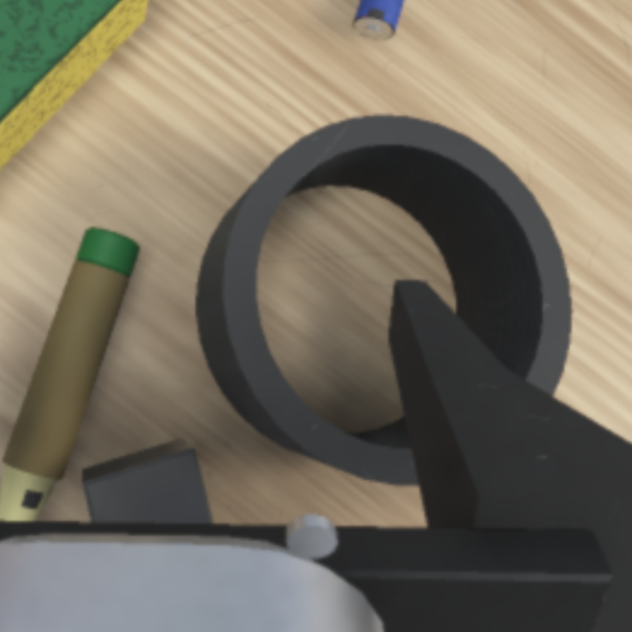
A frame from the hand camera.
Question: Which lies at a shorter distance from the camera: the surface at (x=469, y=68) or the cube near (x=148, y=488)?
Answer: the cube near (x=148, y=488)

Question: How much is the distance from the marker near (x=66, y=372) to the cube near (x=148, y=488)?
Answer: 37 mm

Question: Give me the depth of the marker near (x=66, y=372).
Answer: 201 mm

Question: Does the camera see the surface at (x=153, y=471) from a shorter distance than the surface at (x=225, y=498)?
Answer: yes

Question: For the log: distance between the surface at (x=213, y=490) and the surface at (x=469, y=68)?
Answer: 162 mm

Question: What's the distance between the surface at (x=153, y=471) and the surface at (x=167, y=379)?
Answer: 36 mm

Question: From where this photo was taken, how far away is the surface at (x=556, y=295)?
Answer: 209 mm

